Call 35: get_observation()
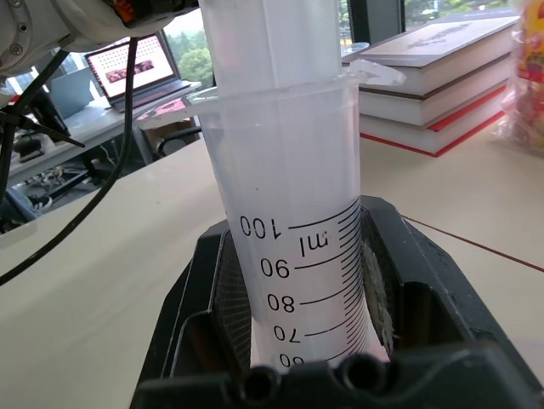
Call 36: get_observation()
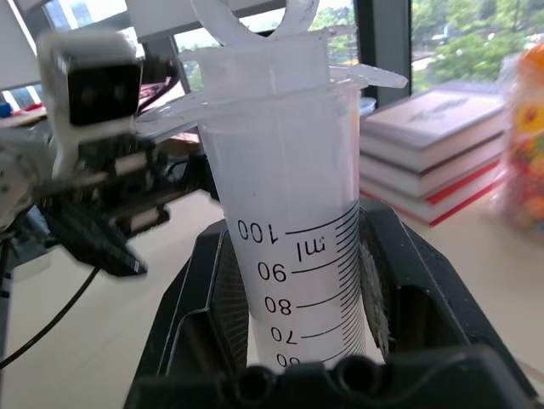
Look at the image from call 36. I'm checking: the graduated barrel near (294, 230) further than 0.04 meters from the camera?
yes
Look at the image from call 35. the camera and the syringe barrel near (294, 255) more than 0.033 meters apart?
yes
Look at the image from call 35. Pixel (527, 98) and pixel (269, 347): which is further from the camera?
Pixel (527, 98) sits farther back.
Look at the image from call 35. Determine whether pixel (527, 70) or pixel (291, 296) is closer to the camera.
Looks like pixel (291, 296).
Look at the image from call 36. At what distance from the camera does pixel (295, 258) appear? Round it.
I'd say 0.07 meters.
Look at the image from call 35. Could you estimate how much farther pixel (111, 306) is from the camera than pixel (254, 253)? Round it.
Pixel (111, 306) is 0.23 meters farther back.
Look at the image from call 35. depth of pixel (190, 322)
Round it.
It's roughly 0.06 meters from the lens.
